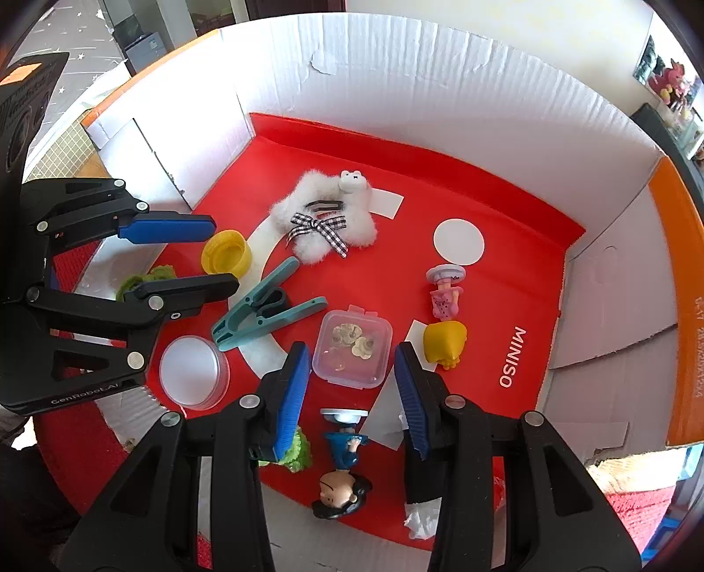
> How far does the point at (x=461, y=93) sit from the point at (x=225, y=403) in m? Format: JSON
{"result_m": 0.201}
> Tell me if the point at (x=225, y=403) is nearer to the camera than 0.09 metres. Format: JSON
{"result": false}
> Where along the depth axis is the point at (x=461, y=93), counting from the camera in m? Format: JSON
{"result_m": 0.107}
> If you measured straight from the point at (x=417, y=189) to the point at (x=317, y=247) with a ruler, what would you get in m? Format: JSON
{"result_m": 0.078}
> Estimate the distance from the camera to the point at (x=417, y=189). Answer in m. Format: JSON
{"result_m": 0.167}
> How far away does the point at (x=317, y=247) sit from the point where this was shot in m? Format: JSON
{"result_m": 0.143}
